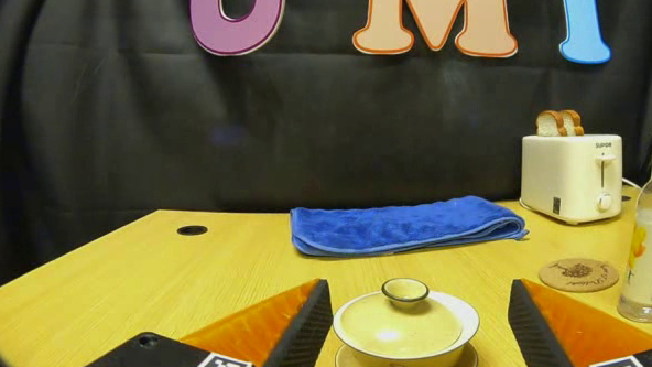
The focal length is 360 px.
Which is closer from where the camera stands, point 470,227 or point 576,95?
point 470,227

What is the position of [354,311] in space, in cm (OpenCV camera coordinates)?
(1.3, 9.0, 20.6)

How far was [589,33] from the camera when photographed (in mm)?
563

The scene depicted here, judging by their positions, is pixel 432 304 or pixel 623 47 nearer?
pixel 432 304

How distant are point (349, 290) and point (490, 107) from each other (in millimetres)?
529

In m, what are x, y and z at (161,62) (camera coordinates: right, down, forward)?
(-0.375, -0.270, 0.669)

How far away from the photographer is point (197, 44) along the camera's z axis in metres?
0.671

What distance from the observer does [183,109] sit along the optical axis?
0.707 metres

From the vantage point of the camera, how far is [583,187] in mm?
445

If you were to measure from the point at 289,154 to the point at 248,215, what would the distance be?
6.84 inches

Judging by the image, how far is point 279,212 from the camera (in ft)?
2.588

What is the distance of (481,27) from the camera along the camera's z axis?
24.34 inches

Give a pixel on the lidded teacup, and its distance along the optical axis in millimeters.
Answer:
(405, 330), 183 millimeters

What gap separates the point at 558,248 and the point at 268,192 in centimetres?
58.2

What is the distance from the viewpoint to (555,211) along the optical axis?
20.02 inches

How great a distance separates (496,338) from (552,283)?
0.116m

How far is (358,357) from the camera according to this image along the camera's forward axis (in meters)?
0.191

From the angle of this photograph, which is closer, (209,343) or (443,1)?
(209,343)
